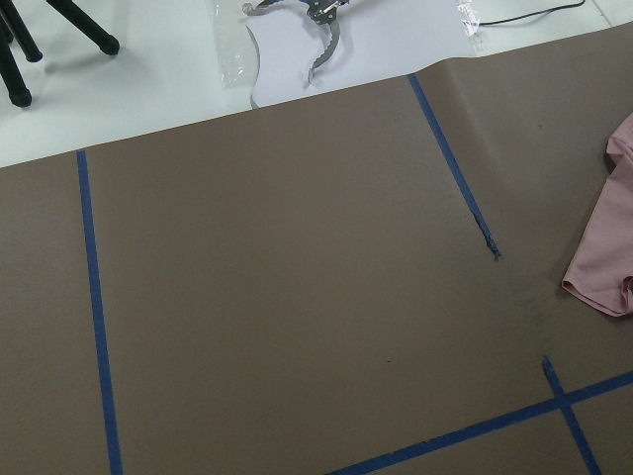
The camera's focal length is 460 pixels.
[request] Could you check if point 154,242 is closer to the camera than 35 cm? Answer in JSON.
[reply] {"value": false}
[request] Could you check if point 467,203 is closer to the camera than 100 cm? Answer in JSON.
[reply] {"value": true}
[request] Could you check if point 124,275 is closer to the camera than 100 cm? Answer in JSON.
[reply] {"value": true}
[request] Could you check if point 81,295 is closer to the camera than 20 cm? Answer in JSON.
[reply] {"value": false}
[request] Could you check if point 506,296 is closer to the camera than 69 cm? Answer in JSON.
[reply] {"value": true}
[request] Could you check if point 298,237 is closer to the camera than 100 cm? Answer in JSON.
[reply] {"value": true}
